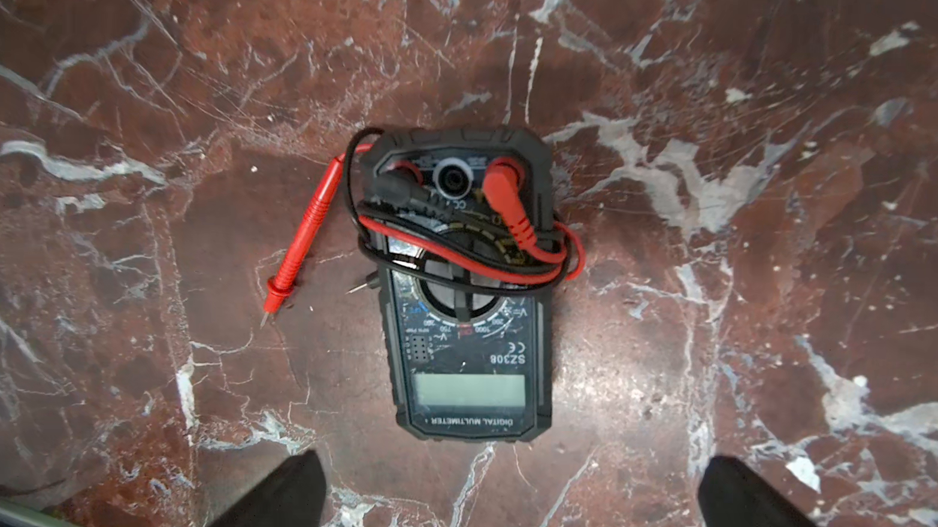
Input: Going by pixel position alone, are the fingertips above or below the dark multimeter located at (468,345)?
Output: Below.
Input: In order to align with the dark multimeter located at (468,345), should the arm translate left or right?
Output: Left.
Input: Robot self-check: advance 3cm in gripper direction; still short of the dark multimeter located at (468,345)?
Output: Yes.
